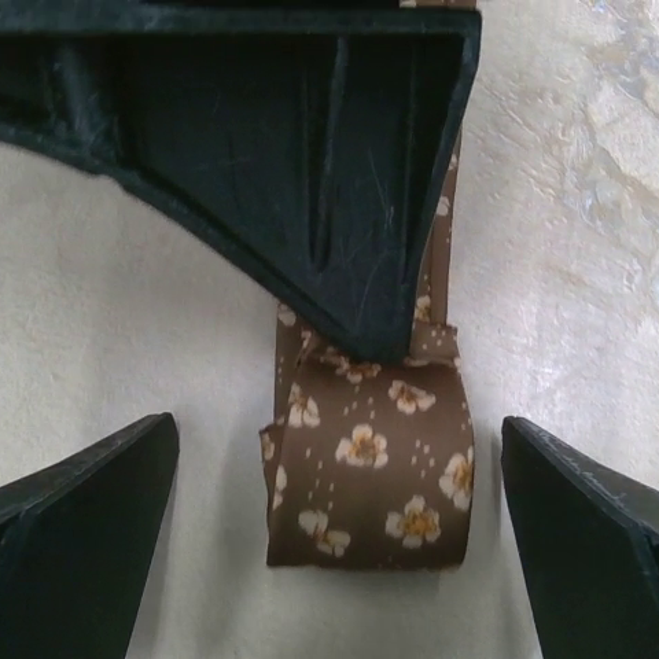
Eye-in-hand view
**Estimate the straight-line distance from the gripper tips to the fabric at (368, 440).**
approx 31 mm

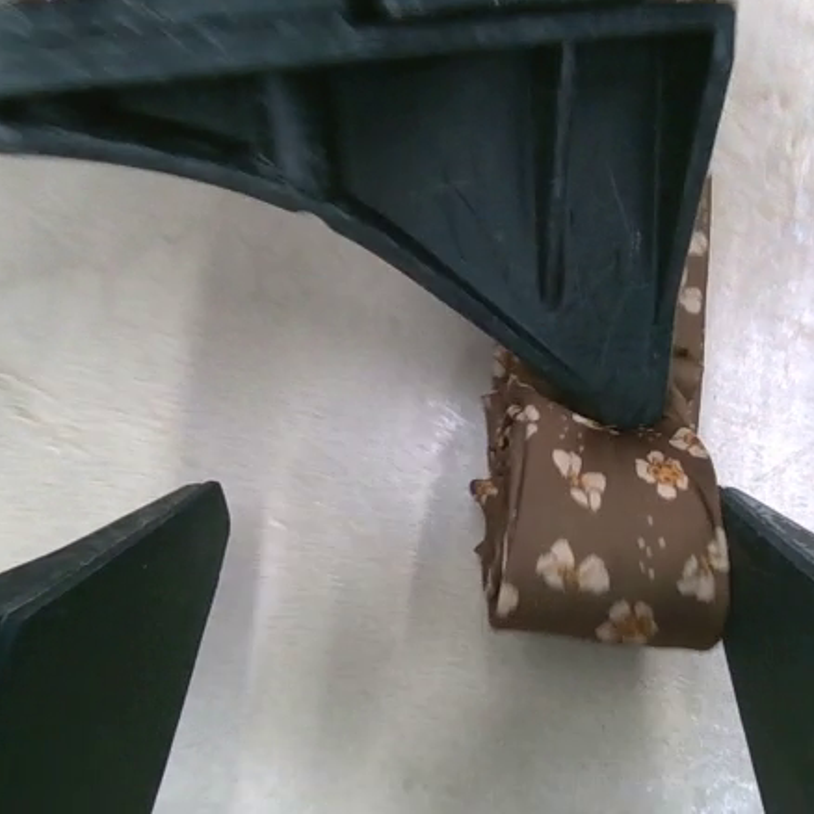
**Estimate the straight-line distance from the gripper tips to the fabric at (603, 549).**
approx 31 mm

